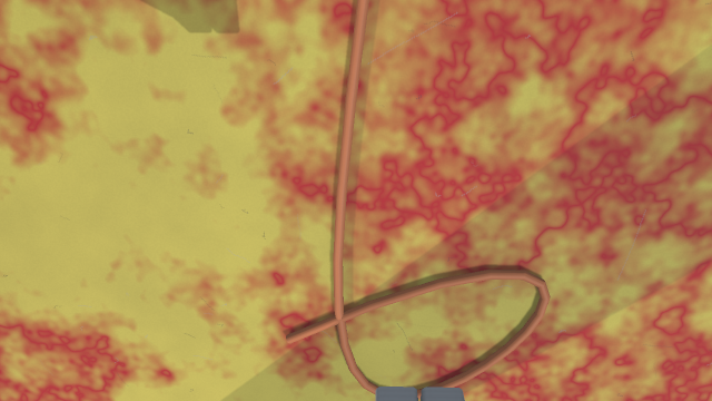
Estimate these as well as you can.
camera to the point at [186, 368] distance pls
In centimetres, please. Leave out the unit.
27.5
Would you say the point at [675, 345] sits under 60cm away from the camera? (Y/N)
Y
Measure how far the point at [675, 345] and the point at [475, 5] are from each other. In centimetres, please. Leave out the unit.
18.5
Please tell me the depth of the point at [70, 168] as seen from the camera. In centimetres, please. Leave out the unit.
23.3
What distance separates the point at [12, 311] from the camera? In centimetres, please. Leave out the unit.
26.6
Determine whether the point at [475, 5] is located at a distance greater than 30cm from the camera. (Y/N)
N
